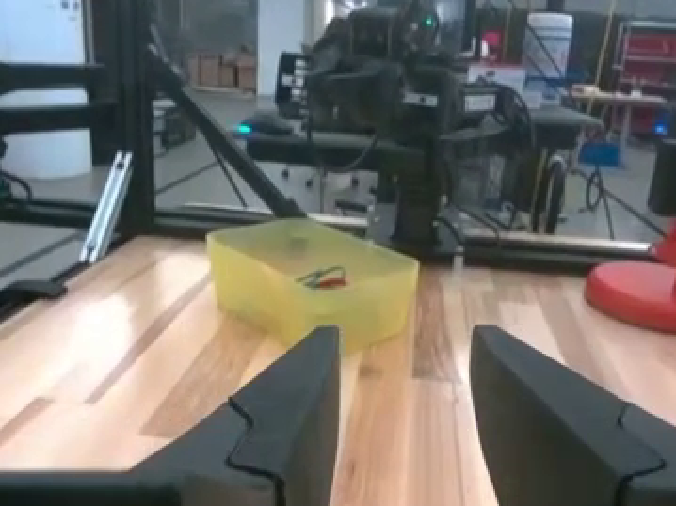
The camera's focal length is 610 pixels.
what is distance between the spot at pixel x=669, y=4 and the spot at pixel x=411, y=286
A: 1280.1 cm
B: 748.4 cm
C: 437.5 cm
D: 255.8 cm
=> C: 437.5 cm
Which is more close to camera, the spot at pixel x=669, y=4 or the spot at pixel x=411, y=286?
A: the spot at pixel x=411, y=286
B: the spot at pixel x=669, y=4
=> A: the spot at pixel x=411, y=286
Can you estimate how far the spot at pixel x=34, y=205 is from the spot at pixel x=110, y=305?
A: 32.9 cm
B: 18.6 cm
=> A: 32.9 cm
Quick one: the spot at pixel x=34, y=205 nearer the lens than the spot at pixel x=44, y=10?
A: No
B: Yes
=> B: Yes
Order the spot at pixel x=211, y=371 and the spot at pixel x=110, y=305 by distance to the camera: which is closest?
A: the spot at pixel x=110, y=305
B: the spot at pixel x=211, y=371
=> B: the spot at pixel x=211, y=371
